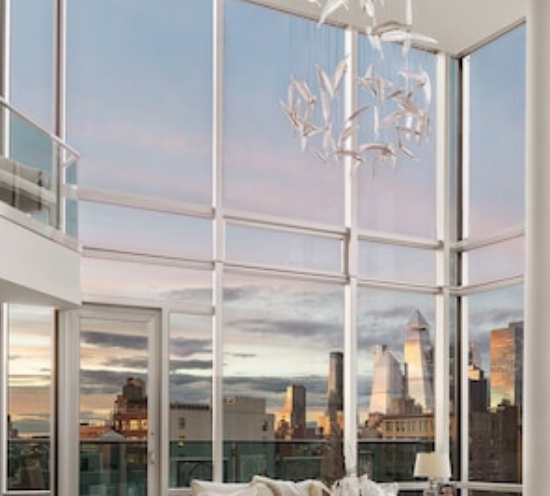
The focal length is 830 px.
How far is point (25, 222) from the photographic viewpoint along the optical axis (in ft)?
22.8

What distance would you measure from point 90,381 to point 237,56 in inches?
153

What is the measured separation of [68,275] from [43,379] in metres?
1.25

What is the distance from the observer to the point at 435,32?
9.49m

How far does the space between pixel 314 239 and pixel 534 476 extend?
3654mm

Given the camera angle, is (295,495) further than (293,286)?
No

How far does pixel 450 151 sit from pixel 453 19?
156cm

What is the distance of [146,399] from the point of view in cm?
867

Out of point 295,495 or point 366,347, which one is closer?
point 295,495

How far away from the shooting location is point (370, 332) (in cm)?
956

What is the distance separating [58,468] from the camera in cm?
805

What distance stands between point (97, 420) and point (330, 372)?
102 inches

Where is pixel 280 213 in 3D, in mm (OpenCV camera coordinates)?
(79, -378, 9407)

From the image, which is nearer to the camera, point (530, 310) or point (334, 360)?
point (530, 310)

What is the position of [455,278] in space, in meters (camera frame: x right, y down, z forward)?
(2.17, 0.37, 9.72)

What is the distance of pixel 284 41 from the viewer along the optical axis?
975 cm

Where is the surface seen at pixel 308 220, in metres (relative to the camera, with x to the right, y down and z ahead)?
(0.40, -0.30, 9.47)

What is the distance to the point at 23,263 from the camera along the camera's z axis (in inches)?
270

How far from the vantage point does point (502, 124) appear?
9352 millimetres

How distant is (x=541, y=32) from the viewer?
25.4 ft

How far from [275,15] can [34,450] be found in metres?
5.37
